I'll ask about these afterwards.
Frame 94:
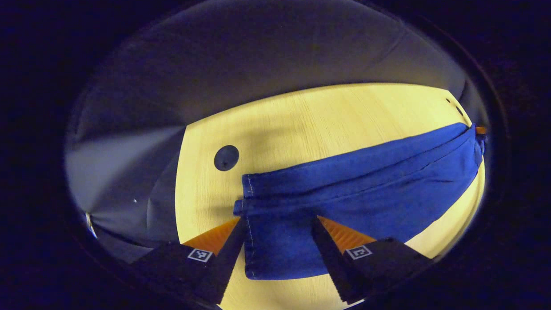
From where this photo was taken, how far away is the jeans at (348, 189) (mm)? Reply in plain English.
That's 180 mm.

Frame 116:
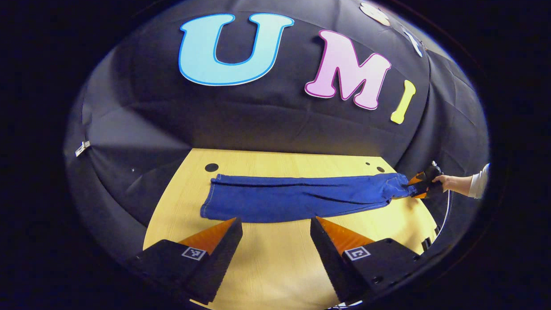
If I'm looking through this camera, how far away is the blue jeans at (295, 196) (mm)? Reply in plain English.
About 418 mm from the camera.

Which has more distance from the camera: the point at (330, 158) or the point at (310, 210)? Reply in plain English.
Farther: the point at (330, 158)

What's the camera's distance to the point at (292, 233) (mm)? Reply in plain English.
Somewhere near 300 mm.

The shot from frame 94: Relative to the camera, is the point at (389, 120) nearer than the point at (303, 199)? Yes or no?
no

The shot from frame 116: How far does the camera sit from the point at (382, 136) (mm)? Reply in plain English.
Close to 654 mm.

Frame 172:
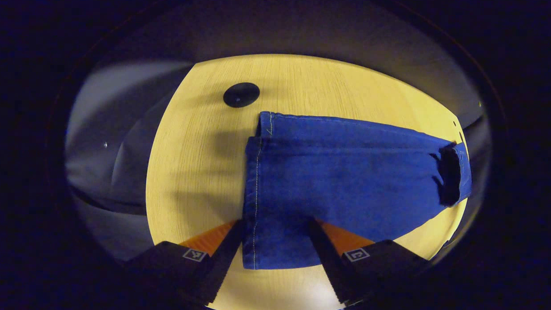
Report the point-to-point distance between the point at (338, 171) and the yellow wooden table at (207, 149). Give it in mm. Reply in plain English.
About 150 mm apart.

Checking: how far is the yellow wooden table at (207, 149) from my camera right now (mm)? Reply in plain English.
Maybe 153 mm.

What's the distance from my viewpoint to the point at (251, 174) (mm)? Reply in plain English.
Estimated at 140 mm.

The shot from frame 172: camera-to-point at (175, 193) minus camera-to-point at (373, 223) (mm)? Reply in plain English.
My estimate is 20 mm.

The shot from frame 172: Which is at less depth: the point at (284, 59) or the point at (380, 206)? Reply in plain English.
Looks like the point at (380, 206).

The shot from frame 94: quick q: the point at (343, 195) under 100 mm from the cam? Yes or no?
no

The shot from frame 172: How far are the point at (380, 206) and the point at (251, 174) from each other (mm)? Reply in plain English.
157 mm

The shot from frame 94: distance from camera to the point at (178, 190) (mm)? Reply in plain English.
Depth: 261 mm.

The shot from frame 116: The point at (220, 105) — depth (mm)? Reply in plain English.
416 mm, roughly.

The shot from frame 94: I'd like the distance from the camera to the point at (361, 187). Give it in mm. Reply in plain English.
I'd say 176 mm.

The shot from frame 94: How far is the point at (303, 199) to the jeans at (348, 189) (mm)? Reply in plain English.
Best guess: 69 mm.

